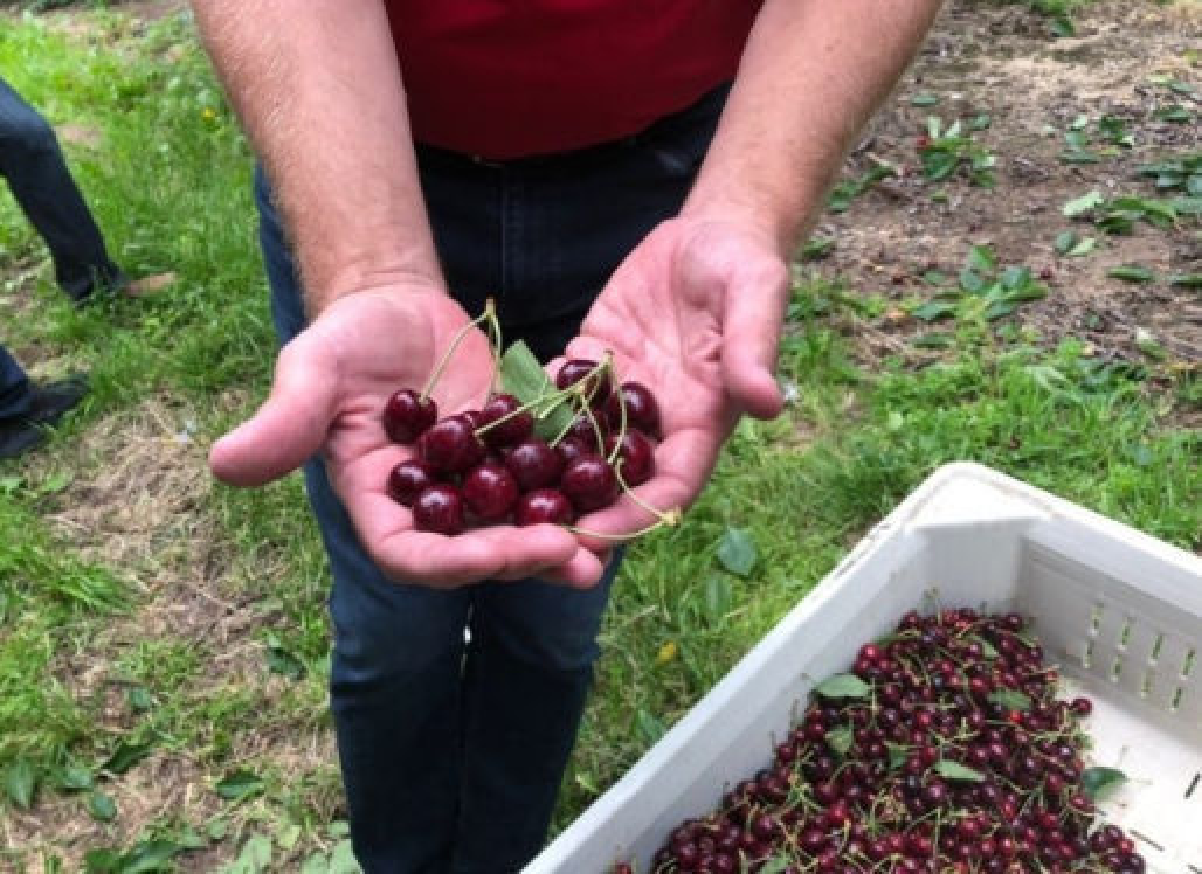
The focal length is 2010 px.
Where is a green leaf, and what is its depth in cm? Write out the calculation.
Location: (534, 389)
Edges: (508, 349), (560, 431)
Apparent span = sqrt((560 - 508)**2 + (431 - 349)**2) = 97 px
Real span ~ 4.5 cm
Distance = focal length * real span / apparent span = 2010 * 4.5 / 97 = 93.2 cm
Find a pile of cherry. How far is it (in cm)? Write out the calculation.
Location: (524, 456)
Edges: (389, 475), (658, 428)
Apparent span = sqrt((658 - 389)**2 + (475 - 428)**2) = 273 px
Real span ~ 12.2 cm
Distance = focal length * real span / apparent span = 2010 * 12.2 / 273 = 89.8 cm
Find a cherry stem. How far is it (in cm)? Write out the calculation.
Location: (459, 340)
Edges: (422, 398), (494, 302)
Apparent span = sqrt((494 - 422)**2 + (398 - 302)**2) = 120 px
Real span ~ 5.5 cm
Distance = focal length * real span / apparent span = 2010 * 5.5 / 120 = 92.1 cm
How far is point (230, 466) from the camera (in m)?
0.813
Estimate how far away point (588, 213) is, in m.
0.993
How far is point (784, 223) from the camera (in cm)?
95.4
